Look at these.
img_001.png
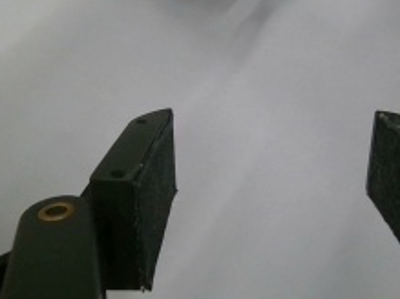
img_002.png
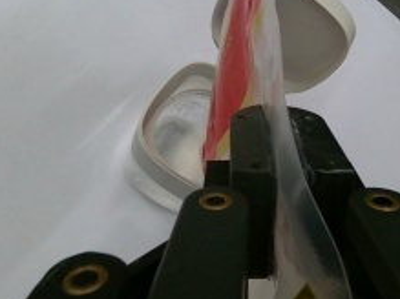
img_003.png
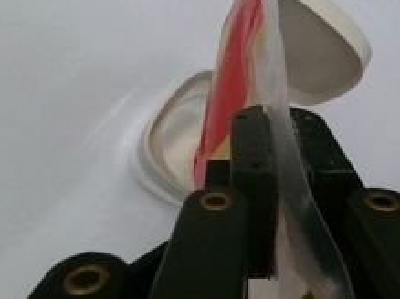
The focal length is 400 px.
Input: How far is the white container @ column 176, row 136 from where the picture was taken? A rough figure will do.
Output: 33 cm
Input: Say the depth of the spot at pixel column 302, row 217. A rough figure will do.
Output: 8 cm
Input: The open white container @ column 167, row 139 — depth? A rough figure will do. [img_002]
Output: 33 cm
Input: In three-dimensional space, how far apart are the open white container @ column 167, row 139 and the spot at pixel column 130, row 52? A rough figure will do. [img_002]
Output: 8 cm
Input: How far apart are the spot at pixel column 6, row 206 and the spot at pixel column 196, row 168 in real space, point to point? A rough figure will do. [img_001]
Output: 8 cm
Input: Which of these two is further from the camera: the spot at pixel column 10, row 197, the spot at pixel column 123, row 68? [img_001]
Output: the spot at pixel column 123, row 68
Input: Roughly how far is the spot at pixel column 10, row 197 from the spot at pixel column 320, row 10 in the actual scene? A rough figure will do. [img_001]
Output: 20 cm
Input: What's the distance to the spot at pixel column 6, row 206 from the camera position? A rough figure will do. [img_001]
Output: 17 cm
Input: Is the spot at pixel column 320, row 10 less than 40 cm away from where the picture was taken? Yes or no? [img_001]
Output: yes
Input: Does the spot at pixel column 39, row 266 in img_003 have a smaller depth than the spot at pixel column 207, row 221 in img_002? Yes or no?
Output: no
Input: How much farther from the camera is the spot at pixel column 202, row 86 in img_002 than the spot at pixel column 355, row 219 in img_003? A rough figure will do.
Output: 19 cm
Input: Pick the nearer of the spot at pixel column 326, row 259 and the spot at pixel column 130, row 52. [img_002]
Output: the spot at pixel column 326, row 259
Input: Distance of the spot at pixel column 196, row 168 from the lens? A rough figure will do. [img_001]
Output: 19 cm
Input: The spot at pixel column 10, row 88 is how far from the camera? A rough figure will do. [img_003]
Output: 31 cm
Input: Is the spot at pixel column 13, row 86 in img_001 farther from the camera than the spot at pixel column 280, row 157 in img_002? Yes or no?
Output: yes
